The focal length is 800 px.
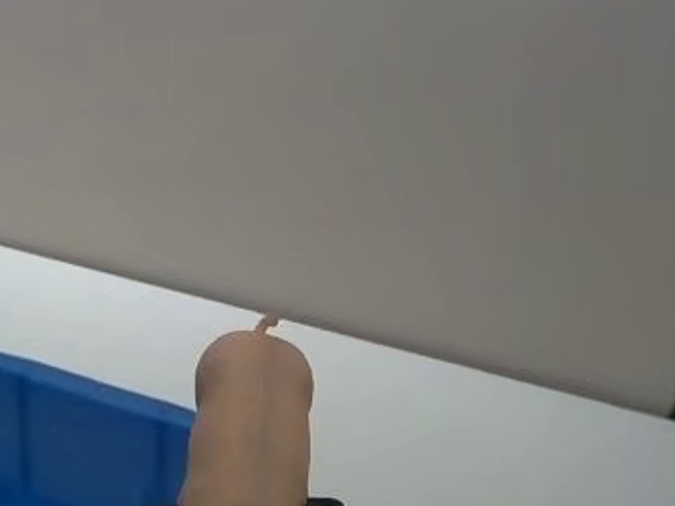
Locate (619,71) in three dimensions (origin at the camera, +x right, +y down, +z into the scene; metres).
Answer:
(0.165, -0.106, 0.511)

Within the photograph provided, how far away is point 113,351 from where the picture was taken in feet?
1.72

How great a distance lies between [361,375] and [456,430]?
3.02 inches

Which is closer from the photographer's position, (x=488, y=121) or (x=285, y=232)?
(x=488, y=121)

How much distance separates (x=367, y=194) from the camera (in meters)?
0.57

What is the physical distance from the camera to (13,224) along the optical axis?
66.0cm

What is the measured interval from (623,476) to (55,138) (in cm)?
47.4

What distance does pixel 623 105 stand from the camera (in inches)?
20.32

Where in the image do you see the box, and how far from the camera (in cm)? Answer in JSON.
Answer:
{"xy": [13, 428], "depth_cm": 36.5}

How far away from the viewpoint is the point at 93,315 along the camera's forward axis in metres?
0.57

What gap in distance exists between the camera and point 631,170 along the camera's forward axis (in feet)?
1.73

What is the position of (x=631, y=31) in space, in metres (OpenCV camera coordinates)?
(0.168, -0.127, 0.502)

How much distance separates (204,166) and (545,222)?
0.24m

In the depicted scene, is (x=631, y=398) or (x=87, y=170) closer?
(x=631, y=398)

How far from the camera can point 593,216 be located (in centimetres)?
54.1

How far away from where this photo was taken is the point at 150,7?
22.45 inches

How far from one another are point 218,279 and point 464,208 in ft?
0.65
